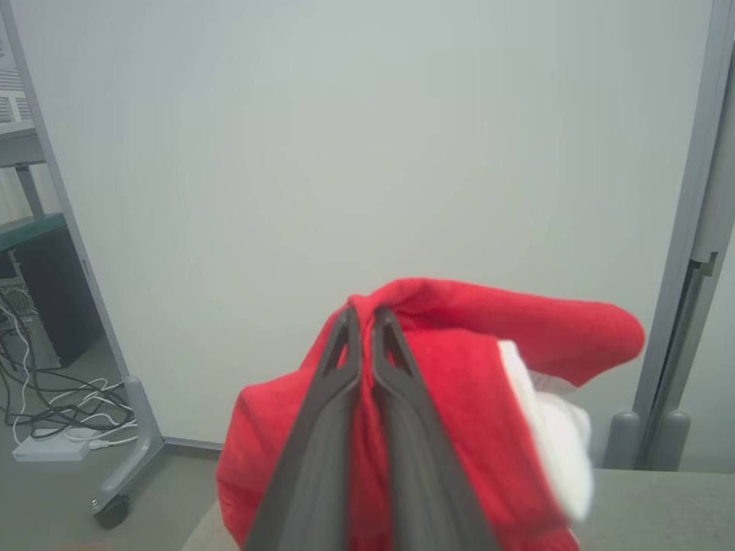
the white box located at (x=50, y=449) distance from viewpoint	0.927 m
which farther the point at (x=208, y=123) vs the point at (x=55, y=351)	The point at (x=55, y=351)
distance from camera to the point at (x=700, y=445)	0.580 m
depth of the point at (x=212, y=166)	0.606 m
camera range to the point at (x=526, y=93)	0.471 m
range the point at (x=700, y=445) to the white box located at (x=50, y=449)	1.423 m
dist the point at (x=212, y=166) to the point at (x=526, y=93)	0.468 m
